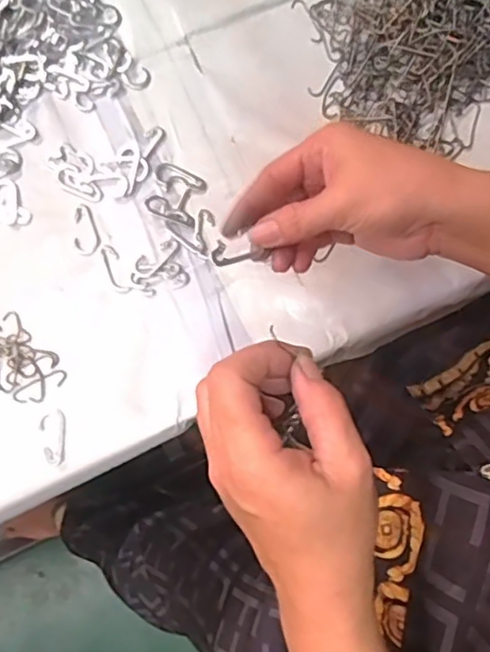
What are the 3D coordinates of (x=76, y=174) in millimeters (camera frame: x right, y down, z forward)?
(-119, -107, 441)

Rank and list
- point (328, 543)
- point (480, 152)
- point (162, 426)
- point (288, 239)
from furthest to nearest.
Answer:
point (480, 152) > point (162, 426) > point (288, 239) > point (328, 543)

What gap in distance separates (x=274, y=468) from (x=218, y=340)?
17.7 cm

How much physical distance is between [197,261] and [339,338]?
0.362 ft

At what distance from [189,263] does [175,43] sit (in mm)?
175

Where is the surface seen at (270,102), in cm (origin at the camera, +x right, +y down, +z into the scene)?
(1.9, -16.5, 45.8)

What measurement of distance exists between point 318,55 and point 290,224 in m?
0.20

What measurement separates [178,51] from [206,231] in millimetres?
146

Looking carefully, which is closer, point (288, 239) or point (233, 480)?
point (233, 480)

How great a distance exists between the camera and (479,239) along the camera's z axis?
32.7cm

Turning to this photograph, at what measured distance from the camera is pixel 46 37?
46.7 centimetres

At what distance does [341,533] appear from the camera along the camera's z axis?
0.25m

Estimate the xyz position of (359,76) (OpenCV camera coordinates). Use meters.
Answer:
(0.084, -0.183, 0.455)

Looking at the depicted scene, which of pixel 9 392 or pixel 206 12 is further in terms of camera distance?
pixel 206 12

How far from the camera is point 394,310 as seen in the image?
41.8cm

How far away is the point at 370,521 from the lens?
0.26 m

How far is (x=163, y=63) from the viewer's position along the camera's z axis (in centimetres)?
46.4

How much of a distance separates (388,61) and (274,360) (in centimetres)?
29.1

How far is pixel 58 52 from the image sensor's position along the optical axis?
0.46 m

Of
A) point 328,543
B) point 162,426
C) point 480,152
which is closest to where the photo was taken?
point 328,543

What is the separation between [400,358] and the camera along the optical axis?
52.5 cm

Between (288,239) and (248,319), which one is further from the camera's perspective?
(248,319)

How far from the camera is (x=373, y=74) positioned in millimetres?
452
